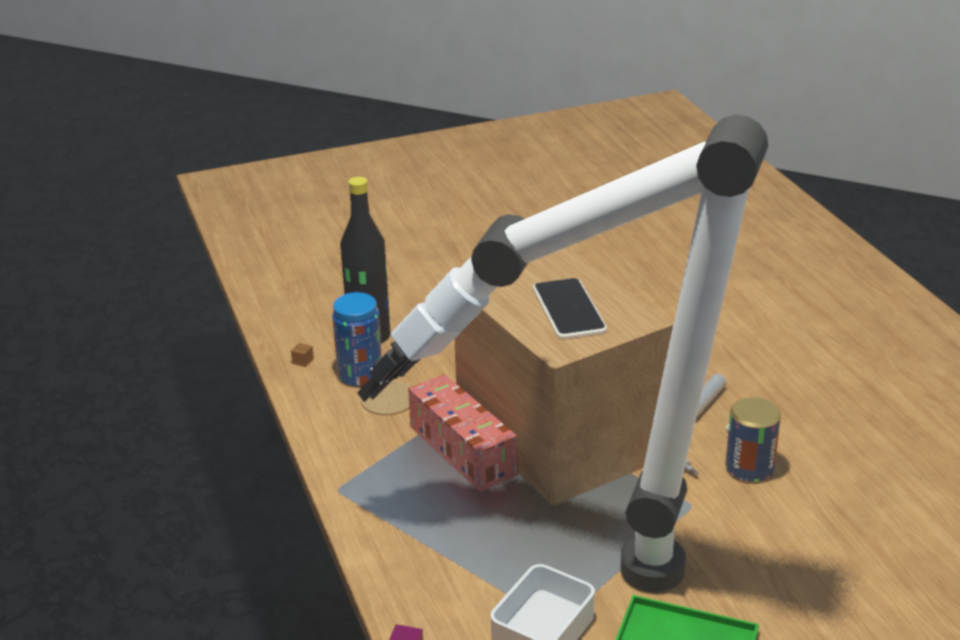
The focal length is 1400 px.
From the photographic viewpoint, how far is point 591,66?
4666 millimetres

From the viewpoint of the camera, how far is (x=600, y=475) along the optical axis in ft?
6.814

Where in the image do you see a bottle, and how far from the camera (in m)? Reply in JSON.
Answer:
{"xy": [365, 255], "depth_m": 2.326}

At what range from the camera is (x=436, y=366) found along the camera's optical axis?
236.6cm

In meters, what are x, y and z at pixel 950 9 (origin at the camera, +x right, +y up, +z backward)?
(1.373, 0.906, -4.074)

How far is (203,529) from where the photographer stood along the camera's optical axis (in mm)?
3104

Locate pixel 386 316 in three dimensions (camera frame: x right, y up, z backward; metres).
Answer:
(-0.162, 0.006, -2.414)

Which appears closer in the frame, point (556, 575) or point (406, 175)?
point (556, 575)

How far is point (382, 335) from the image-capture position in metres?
2.422

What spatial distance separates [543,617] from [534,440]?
0.285 metres

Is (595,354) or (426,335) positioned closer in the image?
(426,335)

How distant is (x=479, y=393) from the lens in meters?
2.152

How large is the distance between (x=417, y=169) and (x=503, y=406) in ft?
3.389

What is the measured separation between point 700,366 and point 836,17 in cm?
282.4

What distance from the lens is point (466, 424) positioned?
6.879ft

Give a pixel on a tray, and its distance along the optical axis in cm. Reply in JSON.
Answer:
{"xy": [544, 607], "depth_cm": 187.0}

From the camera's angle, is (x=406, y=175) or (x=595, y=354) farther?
(x=406, y=175)

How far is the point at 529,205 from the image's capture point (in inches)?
112.36

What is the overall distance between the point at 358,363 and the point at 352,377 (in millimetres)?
31
